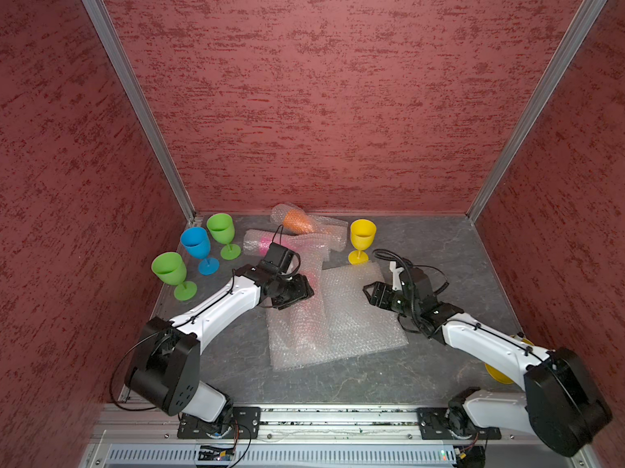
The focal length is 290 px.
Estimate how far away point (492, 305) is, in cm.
97.8
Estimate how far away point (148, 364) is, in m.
0.44
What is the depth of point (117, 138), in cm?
82.0
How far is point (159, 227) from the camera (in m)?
1.04
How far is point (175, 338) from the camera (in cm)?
46.9
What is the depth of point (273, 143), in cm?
100.2
